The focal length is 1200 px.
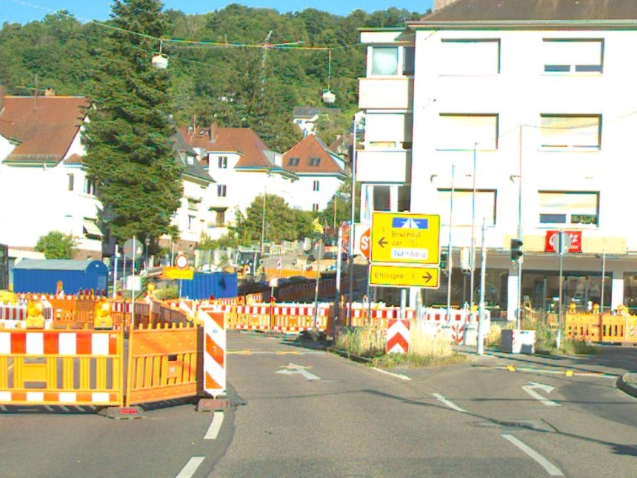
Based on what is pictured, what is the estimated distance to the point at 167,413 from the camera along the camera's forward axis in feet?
51.6

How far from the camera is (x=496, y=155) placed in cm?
4899

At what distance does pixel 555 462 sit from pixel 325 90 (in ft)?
110

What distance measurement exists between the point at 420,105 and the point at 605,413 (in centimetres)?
3463

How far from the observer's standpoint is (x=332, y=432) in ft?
44.7

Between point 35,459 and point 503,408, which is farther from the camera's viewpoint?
point 503,408

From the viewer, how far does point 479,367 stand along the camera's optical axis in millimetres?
25851

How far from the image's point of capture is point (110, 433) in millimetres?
13544

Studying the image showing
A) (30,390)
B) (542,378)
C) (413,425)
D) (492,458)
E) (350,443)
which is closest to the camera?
(492,458)

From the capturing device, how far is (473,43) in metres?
49.7

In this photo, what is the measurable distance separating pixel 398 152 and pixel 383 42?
451 centimetres

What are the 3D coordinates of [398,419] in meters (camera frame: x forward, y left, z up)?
(15.19, -1.01, -2.20)

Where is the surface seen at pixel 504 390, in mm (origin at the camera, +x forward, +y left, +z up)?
(20182, -3159, -2463)

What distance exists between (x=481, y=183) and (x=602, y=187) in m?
4.96

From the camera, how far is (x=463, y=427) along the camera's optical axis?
14233mm

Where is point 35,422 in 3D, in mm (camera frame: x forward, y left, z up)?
(14618, 3346, -2093)

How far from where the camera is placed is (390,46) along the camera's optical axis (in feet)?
169

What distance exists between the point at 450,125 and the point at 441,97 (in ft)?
3.87

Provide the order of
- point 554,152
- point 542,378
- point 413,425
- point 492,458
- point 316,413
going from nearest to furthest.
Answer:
point 492,458
point 413,425
point 316,413
point 542,378
point 554,152

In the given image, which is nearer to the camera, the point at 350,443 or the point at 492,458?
the point at 492,458

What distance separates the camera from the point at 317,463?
10.9 meters

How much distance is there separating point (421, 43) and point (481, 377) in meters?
28.8
